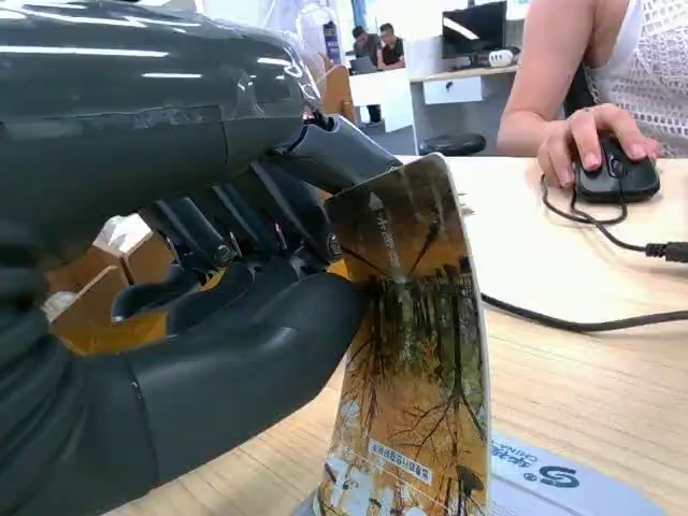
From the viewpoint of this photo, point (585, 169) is 34.5 centimetres away.
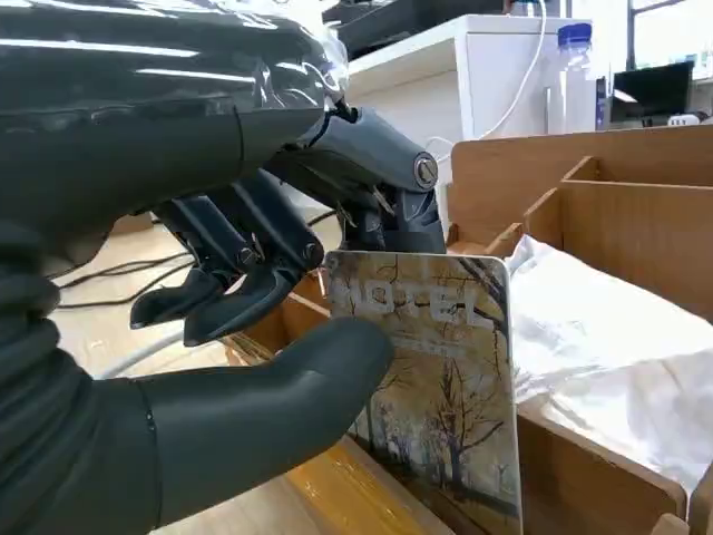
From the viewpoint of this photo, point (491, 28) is 44.2 centimetres away.
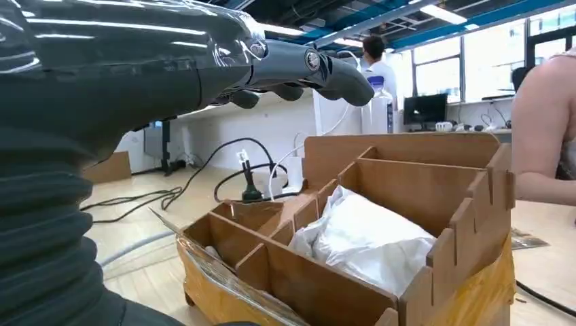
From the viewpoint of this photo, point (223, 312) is 19.0 centimetres away.
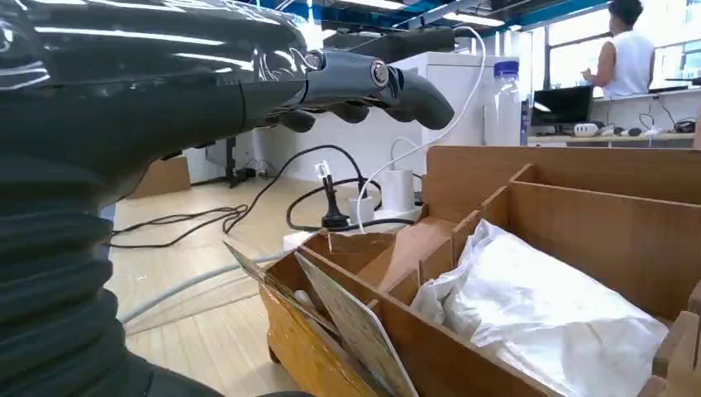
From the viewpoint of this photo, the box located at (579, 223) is 15.5 centimetres away.
